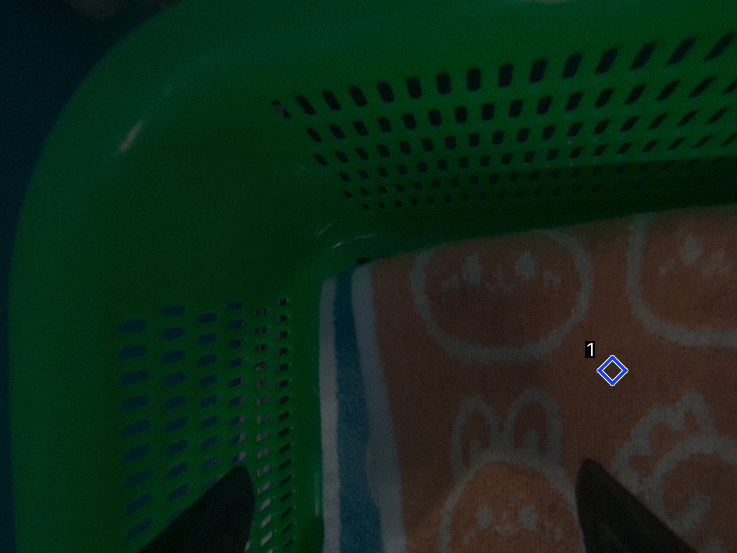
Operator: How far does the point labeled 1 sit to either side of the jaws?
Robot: Right 7.1cm
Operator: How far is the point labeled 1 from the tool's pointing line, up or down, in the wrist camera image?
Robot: Up 0.4cm
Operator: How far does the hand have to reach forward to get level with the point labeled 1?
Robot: 2.8cm
